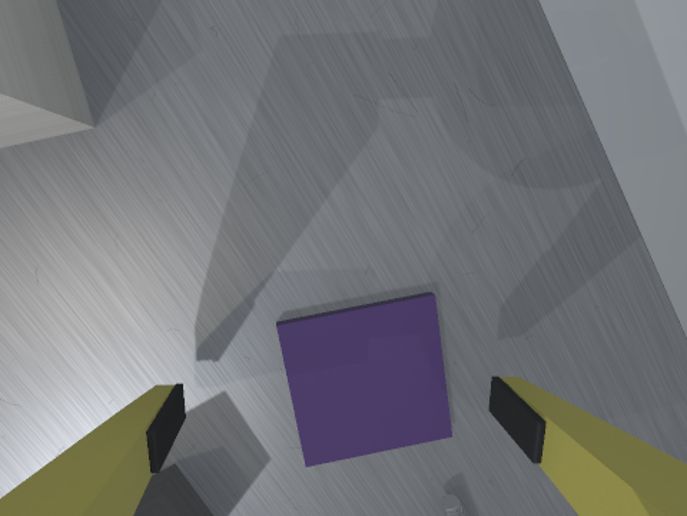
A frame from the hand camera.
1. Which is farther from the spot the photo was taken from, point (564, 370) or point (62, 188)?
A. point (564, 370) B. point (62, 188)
A
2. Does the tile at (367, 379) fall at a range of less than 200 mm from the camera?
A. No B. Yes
B
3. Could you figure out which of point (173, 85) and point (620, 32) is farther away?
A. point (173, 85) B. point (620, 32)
B
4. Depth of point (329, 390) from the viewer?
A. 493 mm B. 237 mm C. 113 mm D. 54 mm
C
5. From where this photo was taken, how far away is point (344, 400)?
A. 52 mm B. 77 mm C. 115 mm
C
